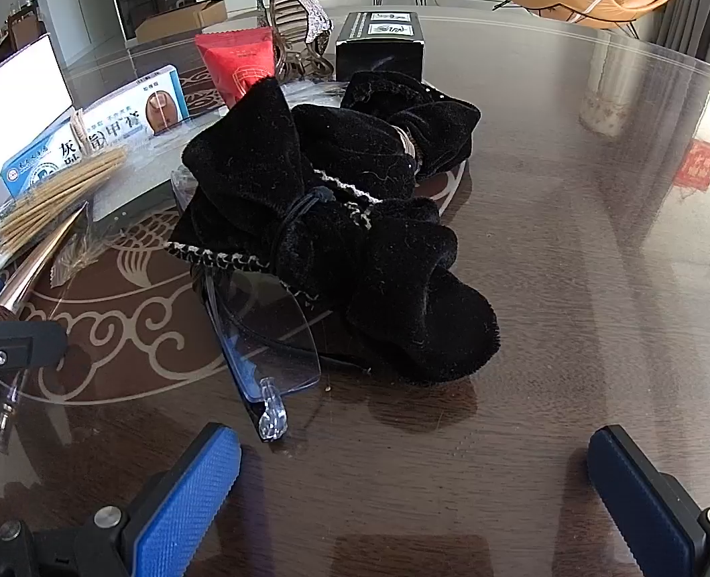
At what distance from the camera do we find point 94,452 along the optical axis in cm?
11.7

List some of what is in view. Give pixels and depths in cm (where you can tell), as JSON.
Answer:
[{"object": "glass-topped round table", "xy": [640, 264]}, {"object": "black box", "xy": [381, 40], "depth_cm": 22.6}]

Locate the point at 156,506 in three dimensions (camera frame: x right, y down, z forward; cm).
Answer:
(-4.3, 4.4, 6.9)

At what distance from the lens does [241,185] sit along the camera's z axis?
0.11 metres

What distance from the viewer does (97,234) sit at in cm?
19.1

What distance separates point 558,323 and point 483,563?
0.277 feet

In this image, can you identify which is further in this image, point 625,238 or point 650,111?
point 650,111

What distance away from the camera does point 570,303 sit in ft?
0.44

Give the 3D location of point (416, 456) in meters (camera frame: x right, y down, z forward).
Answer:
(0.017, 0.048, 0.109)

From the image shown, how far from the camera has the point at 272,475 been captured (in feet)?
0.36

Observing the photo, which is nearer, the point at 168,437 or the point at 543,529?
the point at 543,529

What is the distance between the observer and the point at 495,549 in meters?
0.09

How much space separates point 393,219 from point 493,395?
0.06 meters

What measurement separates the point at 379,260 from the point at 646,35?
9.548 feet

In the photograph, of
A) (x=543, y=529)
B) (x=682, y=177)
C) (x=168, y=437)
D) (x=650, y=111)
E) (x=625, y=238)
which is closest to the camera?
(x=543, y=529)

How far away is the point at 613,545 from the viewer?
0.266 ft

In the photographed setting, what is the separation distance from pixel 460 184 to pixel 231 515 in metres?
0.16

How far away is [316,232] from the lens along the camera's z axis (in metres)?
0.11
